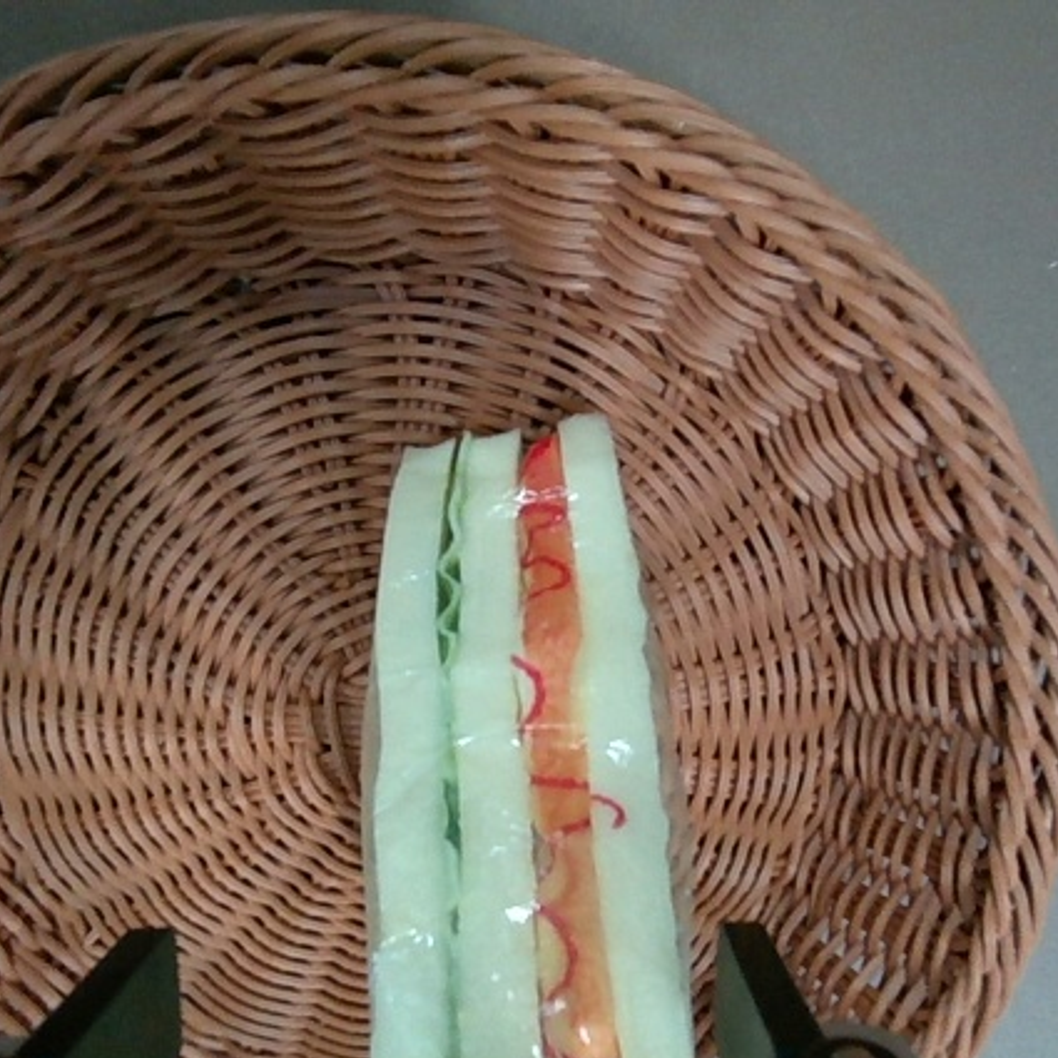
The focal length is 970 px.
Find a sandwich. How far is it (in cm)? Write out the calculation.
Pixel: (516, 822)
Endpoints: (367, 810), (671, 804)
Apparent size = sqrt((671 - 367)**2 + (810 - 804)**2) = 304 px
True size ~ 5.2 cm
Distance from the camera = focal length * true size / apparent size = 970 * 5.2 / 304 = 16.6 cm
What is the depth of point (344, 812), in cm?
24.8
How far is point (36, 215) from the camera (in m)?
0.18
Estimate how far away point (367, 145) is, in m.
0.19
